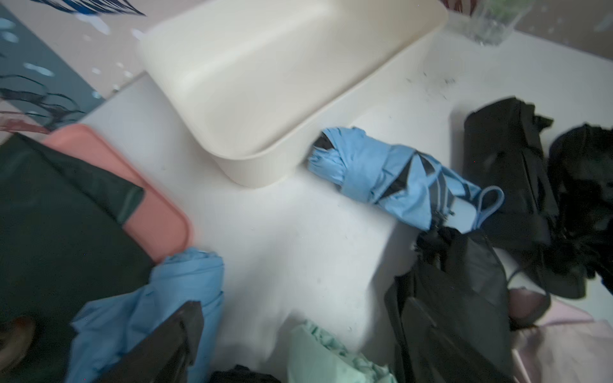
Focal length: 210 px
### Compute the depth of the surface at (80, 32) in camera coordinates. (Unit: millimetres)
319

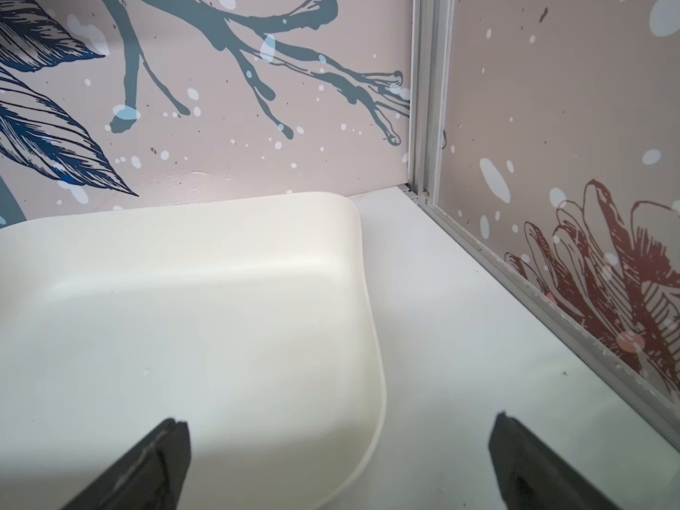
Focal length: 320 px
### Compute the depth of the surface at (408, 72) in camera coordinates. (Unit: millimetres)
491

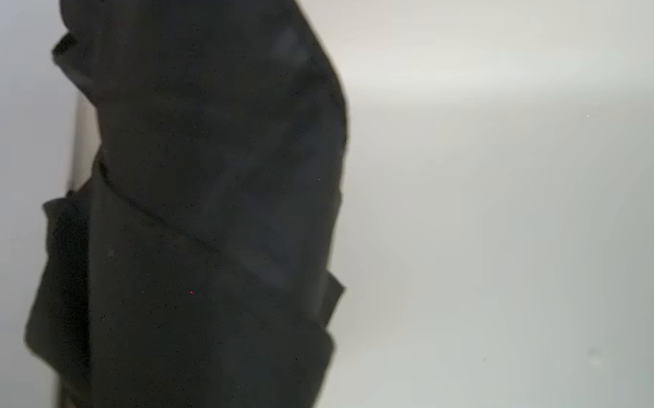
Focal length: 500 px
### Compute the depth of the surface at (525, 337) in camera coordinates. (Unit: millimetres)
216

